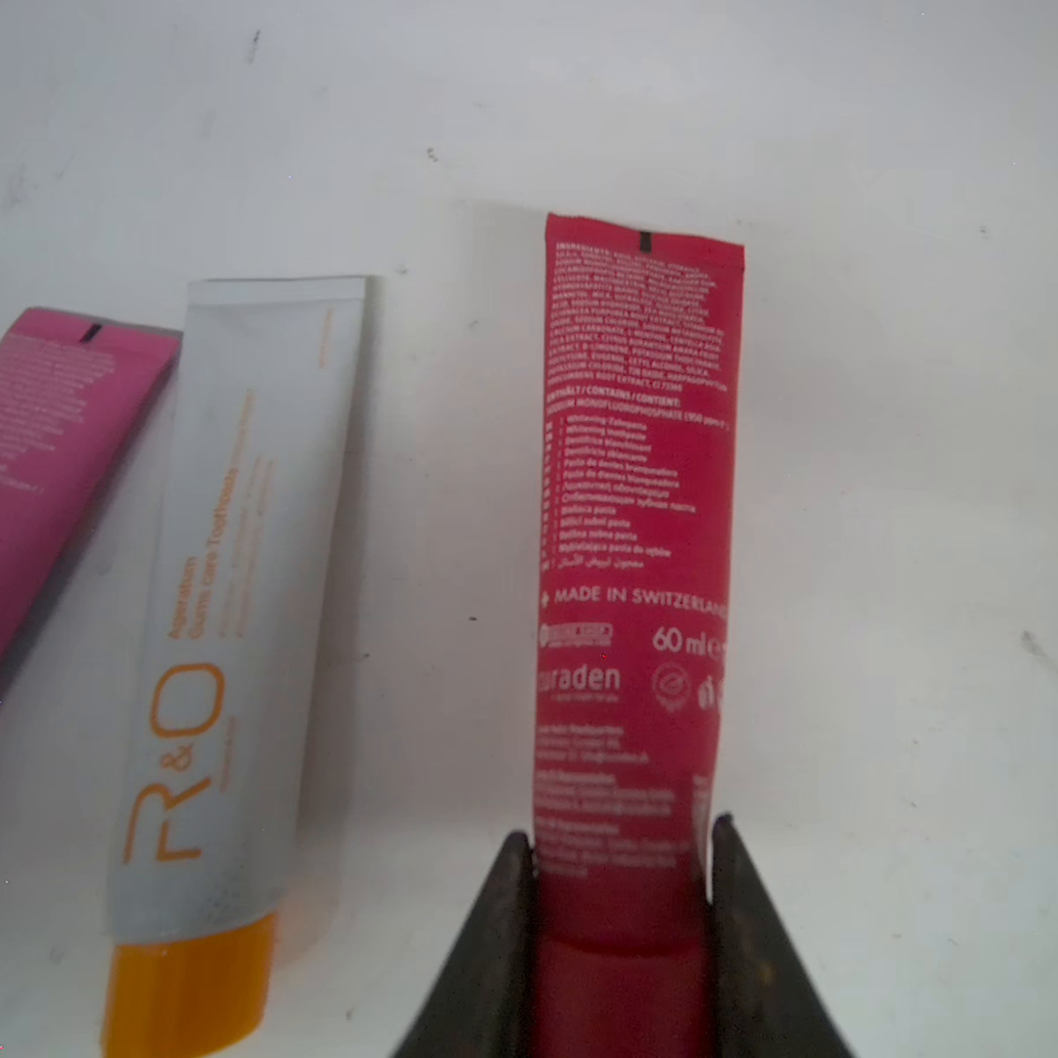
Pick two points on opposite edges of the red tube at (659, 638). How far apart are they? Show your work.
Actual size ≈ 3.0 cm
Opposite edges: (537, 635), (727, 640)
Size in the image = √((727 - 537)² + (640 - 635)²) = 190 px
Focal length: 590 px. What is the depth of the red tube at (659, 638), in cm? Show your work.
Depth = focal length · actual size / size in the image = 590 · 3.0 / 190 = 9.3 cm
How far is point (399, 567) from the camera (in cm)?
16.2
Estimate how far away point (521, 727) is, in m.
0.158
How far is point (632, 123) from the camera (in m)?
0.212
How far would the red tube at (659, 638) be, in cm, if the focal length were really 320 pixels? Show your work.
Depth = focal length · actual size / size in the image = 320 · 3.0 / 190 = 5.1 cm
